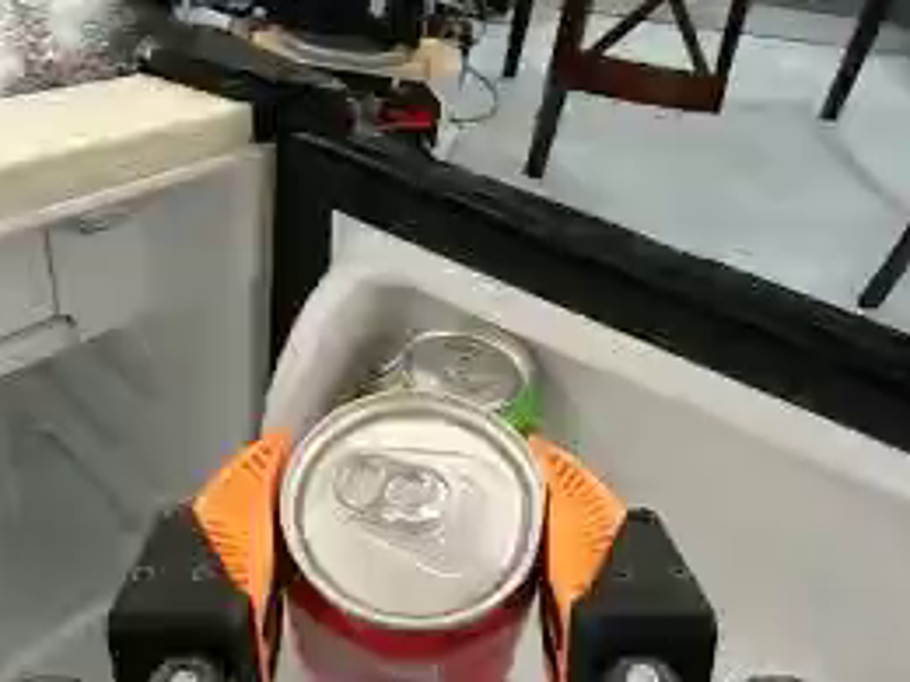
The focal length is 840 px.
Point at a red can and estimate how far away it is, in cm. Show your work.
Location: (407, 494)
Edge pixels: (295, 585), (530, 585)
Size in pixels = 530 - 295 = 235 px
Real size ≈ 4.1 cm
Depth = focal length * real size / size in pixels = 840 * 4.1 / 235 = 14.7 cm
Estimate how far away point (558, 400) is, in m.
0.356
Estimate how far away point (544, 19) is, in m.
3.110
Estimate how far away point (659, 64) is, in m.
2.087
